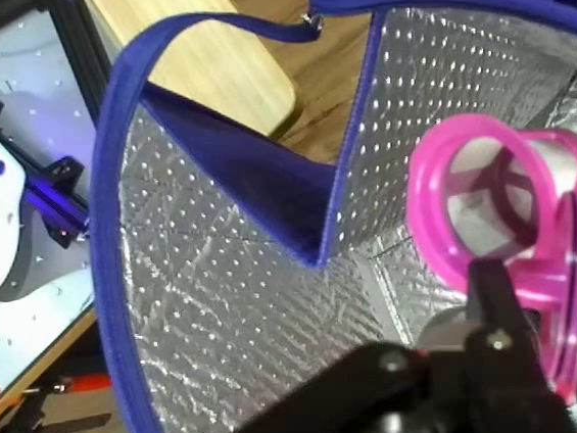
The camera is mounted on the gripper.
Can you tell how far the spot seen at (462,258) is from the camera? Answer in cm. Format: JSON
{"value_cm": 17.0}
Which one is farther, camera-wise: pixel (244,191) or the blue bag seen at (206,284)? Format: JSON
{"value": "blue bag seen at (206,284)"}
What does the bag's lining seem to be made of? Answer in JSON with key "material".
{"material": "shiny silver foil-like insulation"}
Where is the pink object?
The pink object is in the open bag with the silver lining.
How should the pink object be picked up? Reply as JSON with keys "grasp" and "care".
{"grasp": "close the gripper on its rim or side", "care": "lift it clear of the lining without snagging"}
